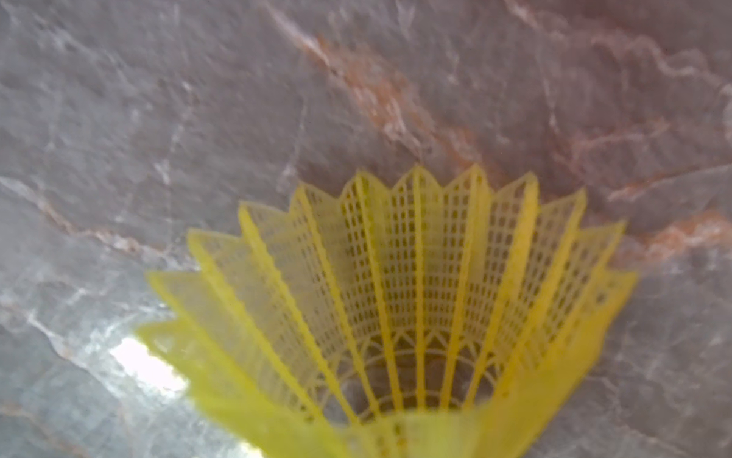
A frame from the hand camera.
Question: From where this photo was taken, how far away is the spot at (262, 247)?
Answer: 92 millimeters.

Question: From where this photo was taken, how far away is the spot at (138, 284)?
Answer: 94 millimeters.

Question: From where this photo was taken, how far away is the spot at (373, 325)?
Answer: 93 millimeters.

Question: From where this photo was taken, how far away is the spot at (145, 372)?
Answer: 96 millimeters.

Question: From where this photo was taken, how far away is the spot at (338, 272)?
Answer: 91 millimeters.

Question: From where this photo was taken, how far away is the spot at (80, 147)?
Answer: 91 millimeters.

